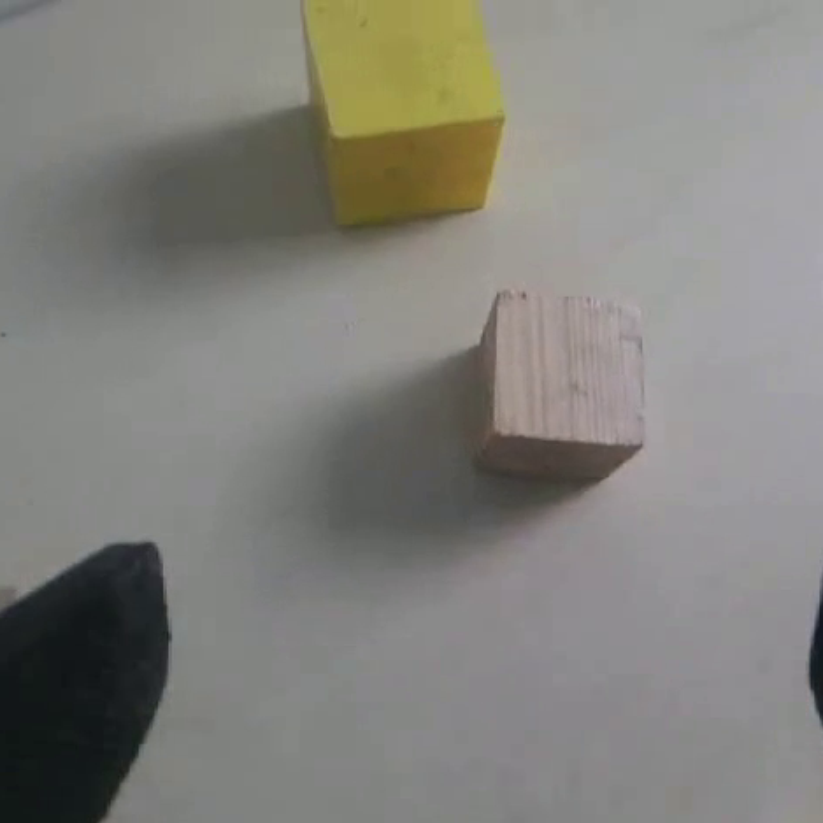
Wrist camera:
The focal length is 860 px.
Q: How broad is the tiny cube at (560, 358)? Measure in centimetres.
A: About 5.2 centimetres
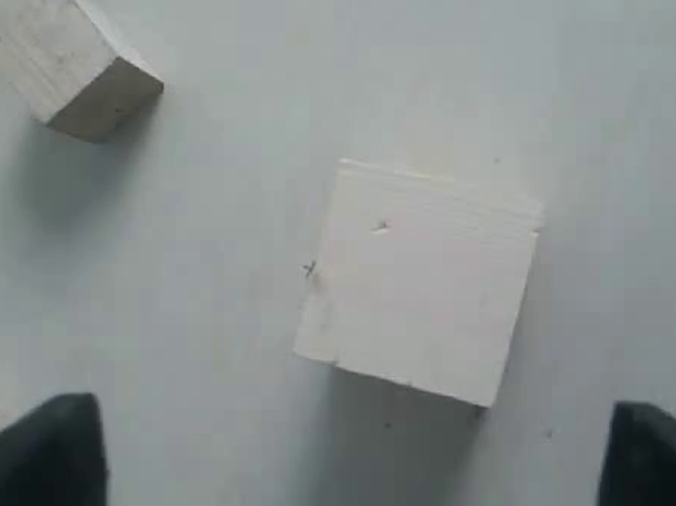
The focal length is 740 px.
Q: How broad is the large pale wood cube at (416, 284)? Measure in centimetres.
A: About 7.8 centimetres
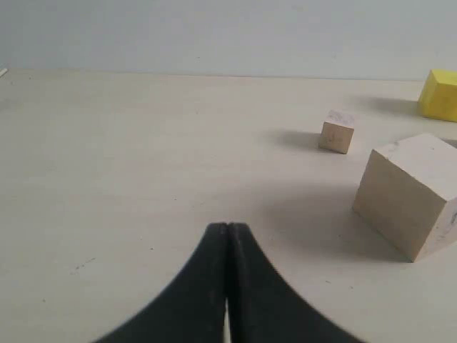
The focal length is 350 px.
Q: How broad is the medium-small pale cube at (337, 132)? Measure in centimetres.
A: About 3.7 centimetres
